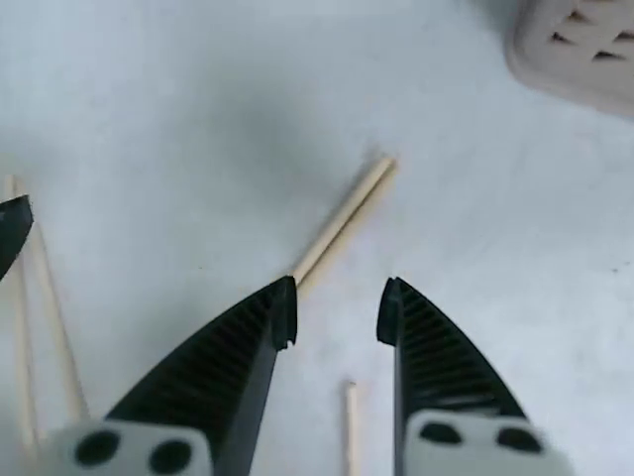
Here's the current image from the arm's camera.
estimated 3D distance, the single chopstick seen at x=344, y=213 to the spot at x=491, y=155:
0.065 m
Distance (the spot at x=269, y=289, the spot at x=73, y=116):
0.166 m
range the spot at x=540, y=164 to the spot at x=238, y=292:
0.139 m
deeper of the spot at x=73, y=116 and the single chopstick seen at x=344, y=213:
the spot at x=73, y=116
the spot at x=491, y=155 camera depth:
0.185 m
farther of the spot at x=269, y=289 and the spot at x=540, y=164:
the spot at x=540, y=164
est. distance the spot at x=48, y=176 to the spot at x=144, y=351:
0.102 m
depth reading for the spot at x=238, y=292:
0.207 m
